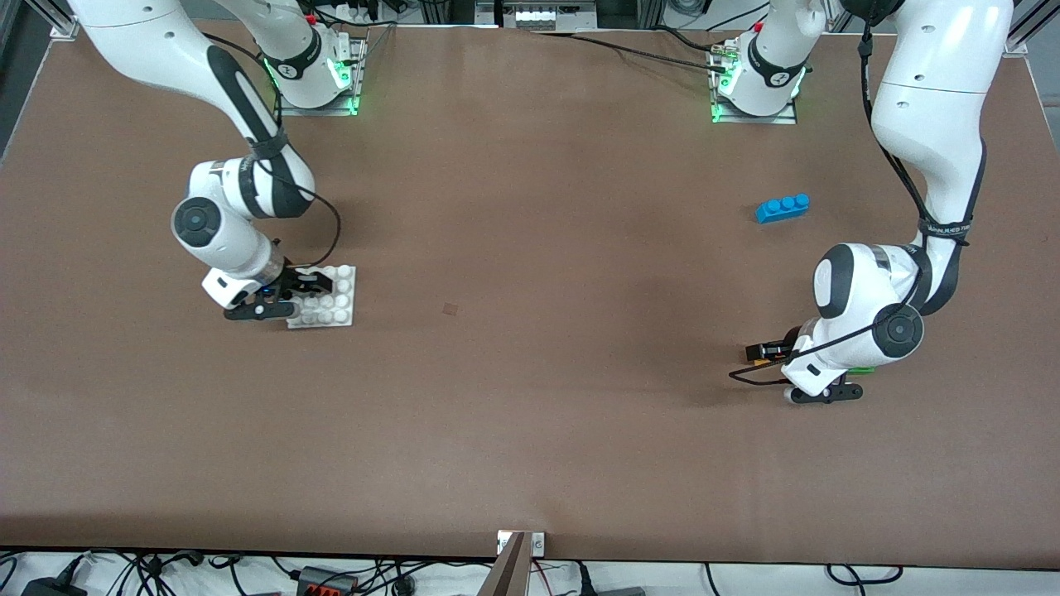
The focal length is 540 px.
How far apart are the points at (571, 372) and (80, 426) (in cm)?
95.1
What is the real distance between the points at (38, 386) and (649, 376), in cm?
120.3
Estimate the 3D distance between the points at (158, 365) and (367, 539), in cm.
54.9
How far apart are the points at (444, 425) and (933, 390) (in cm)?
95.7
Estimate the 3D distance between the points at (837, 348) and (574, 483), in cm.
50.6
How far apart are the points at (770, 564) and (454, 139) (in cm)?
106.7
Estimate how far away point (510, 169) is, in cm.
121.7
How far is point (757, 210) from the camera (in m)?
1.164
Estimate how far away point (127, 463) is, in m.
1.009
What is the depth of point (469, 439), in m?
1.027
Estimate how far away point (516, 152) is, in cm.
122.8
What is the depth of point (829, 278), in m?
0.763
